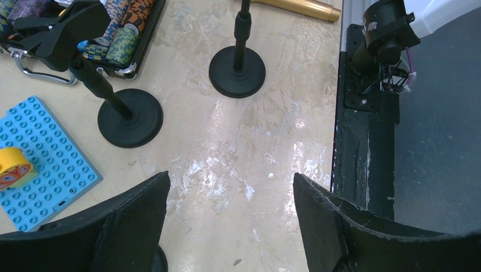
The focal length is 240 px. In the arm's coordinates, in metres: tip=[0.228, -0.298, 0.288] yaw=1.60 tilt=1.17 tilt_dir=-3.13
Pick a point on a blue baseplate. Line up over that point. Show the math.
Blue baseplate: pixel (32, 131)
Going straight down, the gripper lands at: (231, 205)
Offset right in the picture: about -0.330 m
Offset up in the picture: about 0.114 m
Picture right, in the arm's axes = (cos(yaw), sin(yaw)) = (cos(1.60), sin(1.60)) = (-0.029, 1.000)
Picture up, in the arm's axes = (-sin(yaw), cos(yaw)) = (-1.000, -0.029)
Move = offset right * picture right + offset up * picture up = -0.330 * (-0.029, 1.000) + 0.114 * (-1.000, -0.029) = (-0.104, -0.333) m
Target = tip + move = (0.228, -0.298) + (-0.104, -0.333) = (0.124, -0.631) m
Length of the move = sqrt((-0.104)^2 + (-0.333)^2) = 0.349 m
Lined up already (within 0.02 m)? 0.349 >= 0.02, so no
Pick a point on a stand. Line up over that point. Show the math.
Stand: pixel (131, 114)
Going straight down, the gripper lands at: (231, 205)
Offset right in the picture: about -0.176 m
Offset up in the picture: about 0.149 m
Picture right, in the arm's axes = (cos(yaw), sin(yaw)) = (cos(1.60), sin(1.60)) = (-0.029, 1.000)
Picture up, in the arm's axes = (-sin(yaw), cos(yaw)) = (-1.000, -0.029)
Move = offset right * picture right + offset up * picture up = -0.176 * (-0.029, 1.000) + 0.149 * (-1.000, -0.029) = (-0.144, -0.180) m
Target = tip + move = (0.228, -0.298) + (-0.144, -0.180) = (0.084, -0.478) m
Length of the move = sqrt((-0.144)^2 + (-0.180)^2) = 0.231 m
Lined up already (within 0.02 m)? 0.231 >= 0.02, so no
